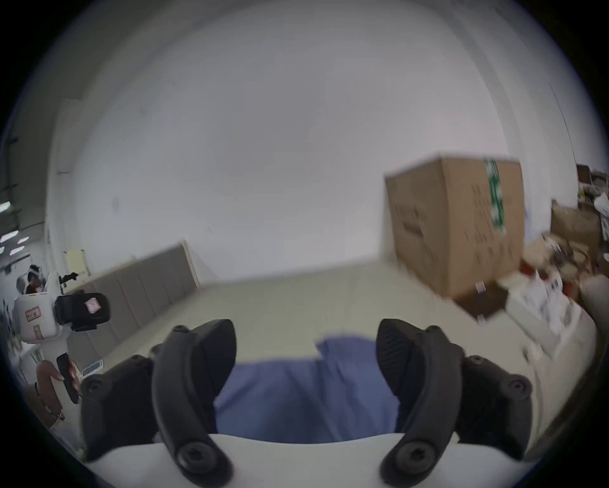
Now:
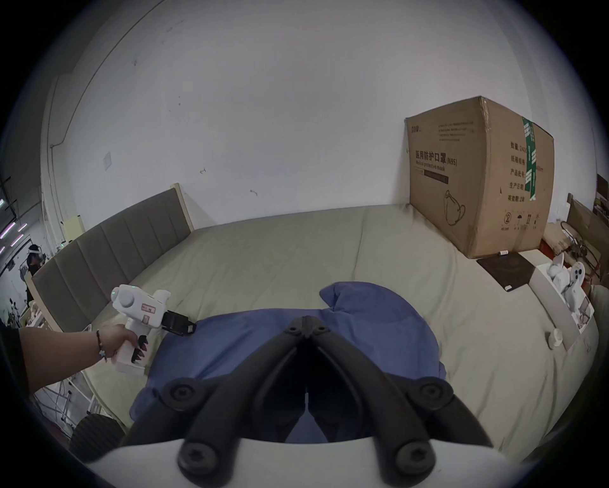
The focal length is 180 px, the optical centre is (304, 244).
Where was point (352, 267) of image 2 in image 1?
[341, 322]
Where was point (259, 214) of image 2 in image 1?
[260, 272]
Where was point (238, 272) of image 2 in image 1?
[244, 326]
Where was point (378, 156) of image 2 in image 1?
[362, 214]
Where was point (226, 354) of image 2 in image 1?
[239, 390]
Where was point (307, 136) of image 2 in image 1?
[299, 202]
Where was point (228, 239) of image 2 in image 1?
[233, 295]
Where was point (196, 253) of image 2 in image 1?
[204, 307]
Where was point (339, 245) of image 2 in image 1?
[330, 300]
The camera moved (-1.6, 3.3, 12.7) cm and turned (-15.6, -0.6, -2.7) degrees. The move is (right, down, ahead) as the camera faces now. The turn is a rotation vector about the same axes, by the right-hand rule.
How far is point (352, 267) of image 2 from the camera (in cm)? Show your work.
Same point in image 1: (341, 322)
Lens distortion: small
Without the rotation = (341, 322) rotated by (15.6, 0.6, 2.7) degrees = (338, 270)
Shift in x = 338 - 352 = -14 px
Pixels from centre = 338 - 304 = 34 px
Depth = (focal length · move right - pixels from centre · move ahead) / shift = (180 · (-1.6) - 34 · 12.7) / (-14) = (-288 - 431.8) / (-14) = -719.8 / (-14) = 51.4 cm
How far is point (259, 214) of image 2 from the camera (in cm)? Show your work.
Same point in image 1: (260, 272)
Lens distortion: small
Without the rotation = (260, 272) rotated by (15.6, 0.6, 2.7) degrees = (262, 221)
Shift in y = 221 - 214 = 7 px, too small to triangulate
Depth by eye ≈ 111.7 cm
